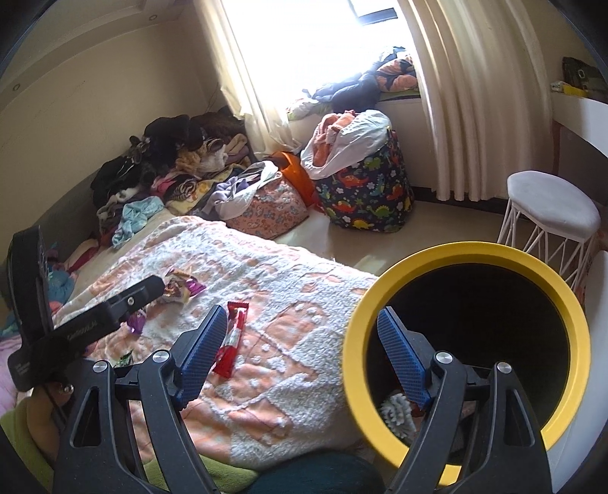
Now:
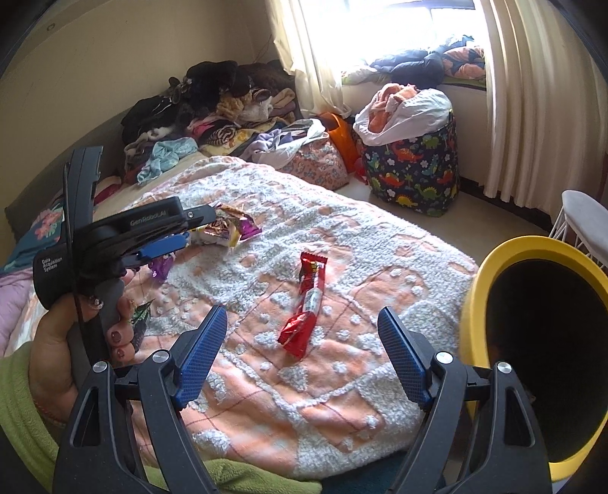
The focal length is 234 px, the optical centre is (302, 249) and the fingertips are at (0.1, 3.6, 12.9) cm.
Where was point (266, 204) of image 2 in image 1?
[210, 263]
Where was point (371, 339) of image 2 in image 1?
[277, 361]
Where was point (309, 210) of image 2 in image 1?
[240, 264]
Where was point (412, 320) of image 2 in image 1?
[311, 343]
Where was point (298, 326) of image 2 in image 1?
[220, 356]
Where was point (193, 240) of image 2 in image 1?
[158, 300]
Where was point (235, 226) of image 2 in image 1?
[185, 286]
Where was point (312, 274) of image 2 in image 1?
[235, 318]
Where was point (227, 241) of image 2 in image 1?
[181, 299]
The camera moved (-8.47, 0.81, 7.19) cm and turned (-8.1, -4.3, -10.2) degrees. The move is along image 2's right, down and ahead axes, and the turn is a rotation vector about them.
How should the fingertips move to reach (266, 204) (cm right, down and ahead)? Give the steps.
In image 1: (210, 263)
Lens distortion: too large to triangulate
Depth ~ 35.9 cm
Right of the camera ~ -5.6 cm
Down from the camera ~ -7.1 cm
Offset = (right, down, depth) - fingertips = (-5.6, -7.1, 35.9) - (0.1, 3.6, 12.9) = (-5.7, -10.7, 23.0) cm
Between the fingers? no
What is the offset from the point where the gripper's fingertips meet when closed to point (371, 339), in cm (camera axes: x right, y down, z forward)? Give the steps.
In image 1: (277, 361)
Lens distortion: too large to triangulate
Depth ~ 17.8 cm
Right of the camera ~ 5.7 cm
Down from the camera ~ 7.5 cm
Offset = (right, down, depth) - fingertips = (5.7, 7.5, 17.8) - (0.1, 3.6, 12.9) = (5.6, 3.9, 4.9) cm
Between the fingers? no
